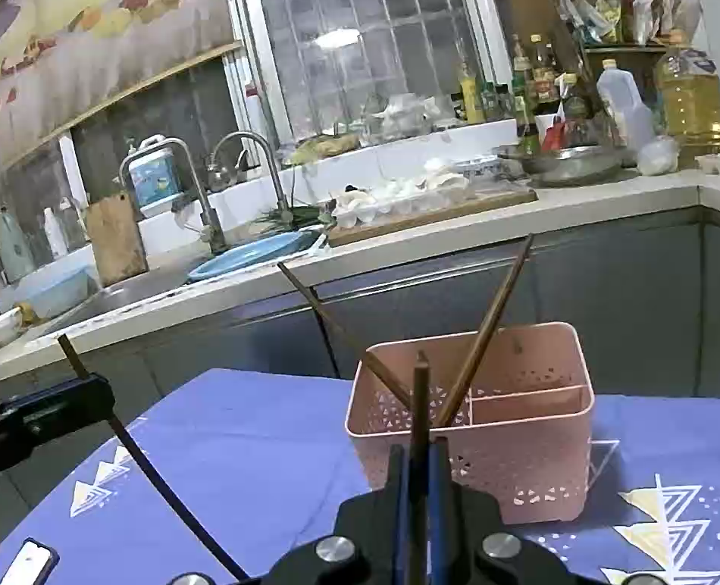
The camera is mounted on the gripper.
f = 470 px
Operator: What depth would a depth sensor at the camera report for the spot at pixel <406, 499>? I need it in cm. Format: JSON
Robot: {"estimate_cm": 9.4}
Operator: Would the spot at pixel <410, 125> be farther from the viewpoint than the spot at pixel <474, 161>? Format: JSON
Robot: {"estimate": true}
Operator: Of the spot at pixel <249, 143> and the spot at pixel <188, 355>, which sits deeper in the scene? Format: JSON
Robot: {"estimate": "spot at pixel <249, 143>"}
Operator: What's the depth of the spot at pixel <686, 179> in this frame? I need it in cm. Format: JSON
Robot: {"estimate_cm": 75.7}
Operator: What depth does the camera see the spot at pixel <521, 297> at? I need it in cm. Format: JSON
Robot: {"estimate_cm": 79.3}
